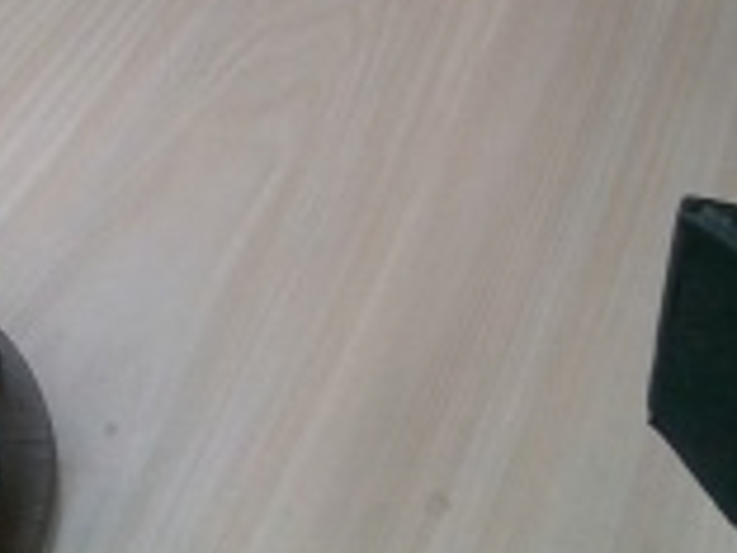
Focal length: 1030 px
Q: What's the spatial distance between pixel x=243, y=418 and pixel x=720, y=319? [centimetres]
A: 20.0
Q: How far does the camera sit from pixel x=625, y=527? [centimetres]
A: 27.8
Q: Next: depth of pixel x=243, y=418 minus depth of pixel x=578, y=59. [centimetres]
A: -8.5
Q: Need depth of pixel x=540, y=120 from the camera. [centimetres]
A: 34.0
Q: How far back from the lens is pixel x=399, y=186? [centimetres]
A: 31.8
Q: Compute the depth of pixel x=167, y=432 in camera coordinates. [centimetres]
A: 26.5
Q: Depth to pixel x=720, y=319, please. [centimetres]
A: 8.3
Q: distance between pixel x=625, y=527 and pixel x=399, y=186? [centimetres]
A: 11.2
